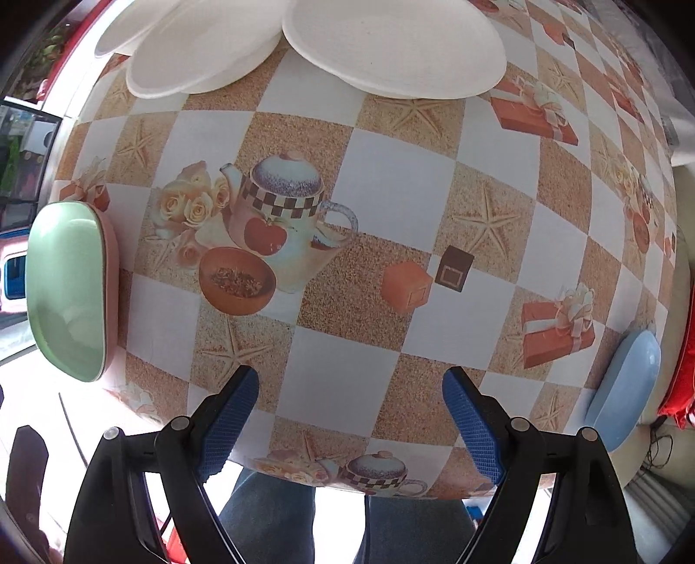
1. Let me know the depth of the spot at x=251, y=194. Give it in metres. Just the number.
0.146
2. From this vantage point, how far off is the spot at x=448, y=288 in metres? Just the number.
0.167
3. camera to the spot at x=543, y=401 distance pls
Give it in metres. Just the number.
0.197
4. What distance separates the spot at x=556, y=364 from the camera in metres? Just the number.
0.191
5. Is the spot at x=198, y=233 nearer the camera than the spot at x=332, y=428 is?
yes
